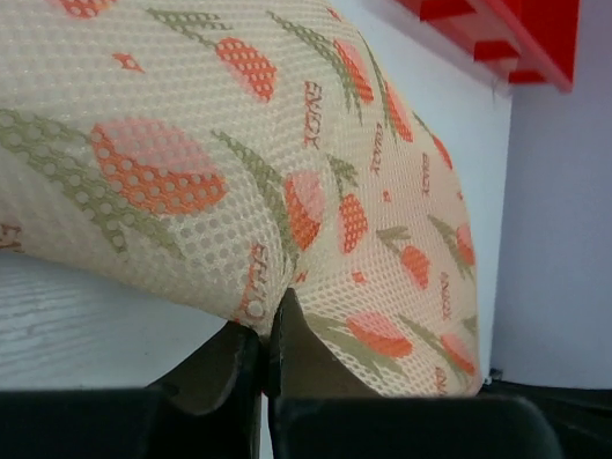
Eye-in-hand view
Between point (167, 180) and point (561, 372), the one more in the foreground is point (167, 180).
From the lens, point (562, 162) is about 68.2 centimeters away.
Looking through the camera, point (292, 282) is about 14.1 centimeters away.
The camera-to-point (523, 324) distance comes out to 73.0 centimeters.
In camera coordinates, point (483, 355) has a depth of 67.5 centimeters.
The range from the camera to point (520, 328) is 73.4 centimeters.
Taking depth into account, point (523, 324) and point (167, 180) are 75.8 centimeters apart.
